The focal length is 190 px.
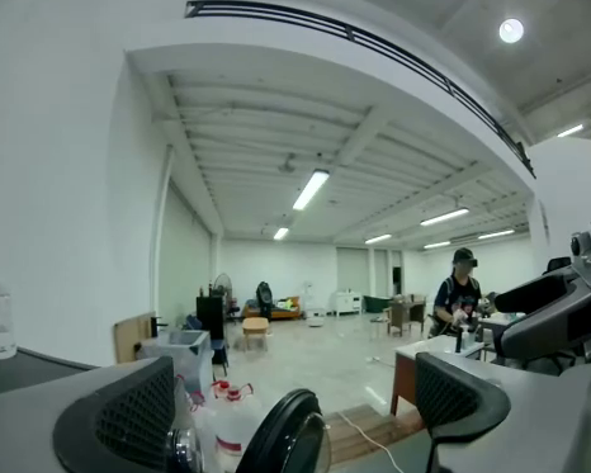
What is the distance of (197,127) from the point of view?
1919 mm

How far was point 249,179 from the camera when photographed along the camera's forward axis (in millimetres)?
3098

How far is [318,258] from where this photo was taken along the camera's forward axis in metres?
6.140

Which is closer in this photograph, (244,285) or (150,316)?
(150,316)

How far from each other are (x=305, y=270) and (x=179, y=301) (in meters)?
3.970

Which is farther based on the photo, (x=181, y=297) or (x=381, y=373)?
(x=181, y=297)

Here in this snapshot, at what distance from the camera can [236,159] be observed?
256.0cm

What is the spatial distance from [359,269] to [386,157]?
4190 mm

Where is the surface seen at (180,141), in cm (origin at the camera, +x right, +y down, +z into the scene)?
(-126.8, -109.9, 190.7)

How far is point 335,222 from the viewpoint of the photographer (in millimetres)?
5107

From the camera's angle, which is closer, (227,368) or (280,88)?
(280,88)

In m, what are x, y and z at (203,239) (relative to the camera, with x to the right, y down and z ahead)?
(-2.244, 0.021, 4.452)

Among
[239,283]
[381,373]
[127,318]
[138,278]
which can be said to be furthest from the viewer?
[239,283]

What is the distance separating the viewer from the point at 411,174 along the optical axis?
270.7cm

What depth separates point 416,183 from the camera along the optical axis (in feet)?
9.621

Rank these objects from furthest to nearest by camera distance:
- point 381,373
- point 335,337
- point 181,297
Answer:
point 335,337 → point 181,297 → point 381,373

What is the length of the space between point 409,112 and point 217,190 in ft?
10.326

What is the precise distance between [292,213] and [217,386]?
12.844ft

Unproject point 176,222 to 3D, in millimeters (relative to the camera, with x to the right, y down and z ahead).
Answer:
(-1809, -255, 2697)

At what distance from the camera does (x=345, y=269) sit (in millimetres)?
5930

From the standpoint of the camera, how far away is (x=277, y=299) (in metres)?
5.641

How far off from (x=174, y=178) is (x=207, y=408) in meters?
2.807

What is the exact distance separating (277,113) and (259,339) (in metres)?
3.834
